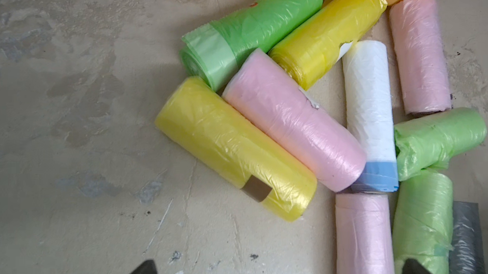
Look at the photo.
In a vertically flipped version of this photo, is the bright green roll at 435,137 on the left or right?
(a) left
(b) right
-> (b) right
For a vector drawn from the bright green roll at 435,137 to the yellow roll at 197,120 in image coordinates, does its horizontal component point right or left?
(a) right
(b) left
-> (b) left
A robot reported the bright green roll at 435,137 as the less distant object compared with the yellow roll at 197,120. Was that report accurate?
(a) yes
(b) no
-> (b) no
